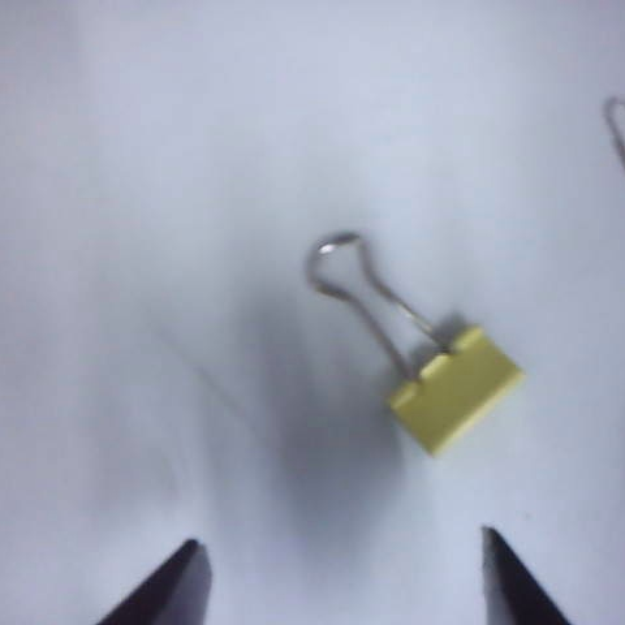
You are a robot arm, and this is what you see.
Operator: Which direction along each gripper axis, and how far, to get the fingertips on the yellow binder clip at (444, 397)?
Robot: 0.7 inches right, then 0.2 inches up, then 1.3 inches forward
